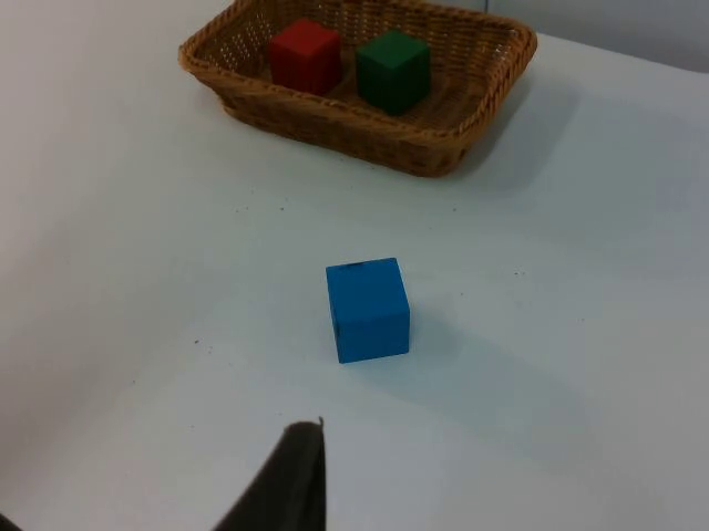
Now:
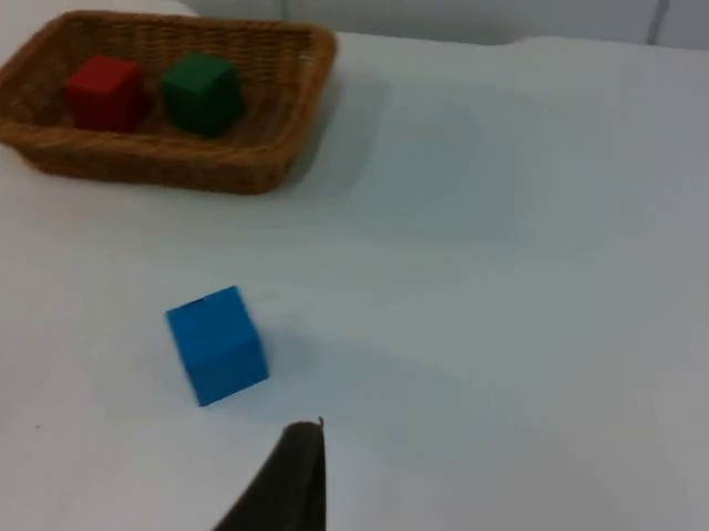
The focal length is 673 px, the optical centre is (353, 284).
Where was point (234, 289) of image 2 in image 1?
[393, 260]
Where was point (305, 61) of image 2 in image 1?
[499, 55]
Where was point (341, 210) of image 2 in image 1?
[507, 208]
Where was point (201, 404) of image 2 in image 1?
[341, 361]
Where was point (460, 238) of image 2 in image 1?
[626, 259]
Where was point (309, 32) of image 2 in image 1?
[509, 27]
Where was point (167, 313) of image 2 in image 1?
[327, 269]
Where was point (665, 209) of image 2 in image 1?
out of view
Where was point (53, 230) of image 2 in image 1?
[235, 174]
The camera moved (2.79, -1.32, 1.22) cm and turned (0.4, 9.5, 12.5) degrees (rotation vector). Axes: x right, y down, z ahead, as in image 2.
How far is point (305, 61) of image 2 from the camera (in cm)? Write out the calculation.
Same point in image 1: (499, 55)
Lens distortion: small
Corrected for the turn = (499, 55) rotated by (-0.4, -9.5, -12.5) degrees = (335, 50)
Shift in x = 335 − 305 = 30 px
Pixels from centre = 335 − 353 = -18 px
Depth = (focal length × move right − pixels from centre × move ahead) / shift = (673 × 2.79 − (-18) × 1.22) / 30 = (1877.67 − (-21.96)) / 30 = 1899.63 / 30 = 63.3 cm
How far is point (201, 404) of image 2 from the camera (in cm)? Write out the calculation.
Same point in image 1: (341, 361)
Lens distortion: small
Corrected for the turn = (341, 361) rotated by (-0.4, -9.5, -12.5) degrees = (247, 380)
Shift in x = 247 − 201 = 46 px
Pixels from centre = 247 − 353 = -106 px
Depth = (focal length × move right − pixels from centre × move ahead) / shift = (673 × 2.79 − (-106) × 1.22) / 46 = (1877.67 − (-129.32)) / 46 = 2006.99 / 46 = 43.6 cm
